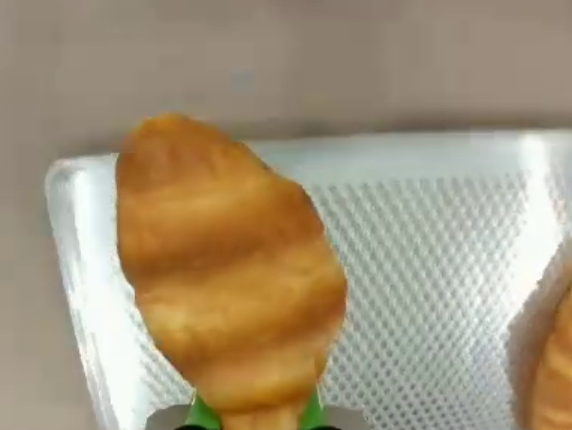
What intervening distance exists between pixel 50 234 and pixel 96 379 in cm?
8.8

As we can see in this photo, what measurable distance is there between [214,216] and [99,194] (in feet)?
0.559

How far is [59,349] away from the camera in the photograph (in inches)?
11.25

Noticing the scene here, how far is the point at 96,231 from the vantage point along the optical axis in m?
0.263

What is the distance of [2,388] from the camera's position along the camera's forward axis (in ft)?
0.954

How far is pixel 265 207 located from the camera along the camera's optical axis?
10.9 cm

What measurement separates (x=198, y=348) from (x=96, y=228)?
0.178 meters

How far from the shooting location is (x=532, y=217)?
0.954ft

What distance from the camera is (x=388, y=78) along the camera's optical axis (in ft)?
0.840

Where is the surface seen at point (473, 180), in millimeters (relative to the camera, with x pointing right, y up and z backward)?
(100, 18, -278)

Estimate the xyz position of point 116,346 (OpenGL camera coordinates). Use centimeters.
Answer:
(-9.4, -7.4, -28.7)

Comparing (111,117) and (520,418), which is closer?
(111,117)

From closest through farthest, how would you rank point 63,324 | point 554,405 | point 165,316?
point 165,316, point 63,324, point 554,405

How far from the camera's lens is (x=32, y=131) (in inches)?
9.59

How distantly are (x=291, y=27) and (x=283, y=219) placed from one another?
15.9 centimetres

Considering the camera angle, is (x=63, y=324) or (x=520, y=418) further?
(x=520, y=418)

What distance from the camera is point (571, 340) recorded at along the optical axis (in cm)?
29.1

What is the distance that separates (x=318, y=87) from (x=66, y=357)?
0.204m

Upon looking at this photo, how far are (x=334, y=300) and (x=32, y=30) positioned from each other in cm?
20.1

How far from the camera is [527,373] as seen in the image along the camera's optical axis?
33.1cm

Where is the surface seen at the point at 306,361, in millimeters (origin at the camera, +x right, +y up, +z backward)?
(4, -30, -109)

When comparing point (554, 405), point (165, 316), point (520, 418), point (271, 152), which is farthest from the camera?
point (520, 418)

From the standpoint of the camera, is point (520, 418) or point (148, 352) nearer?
point (148, 352)
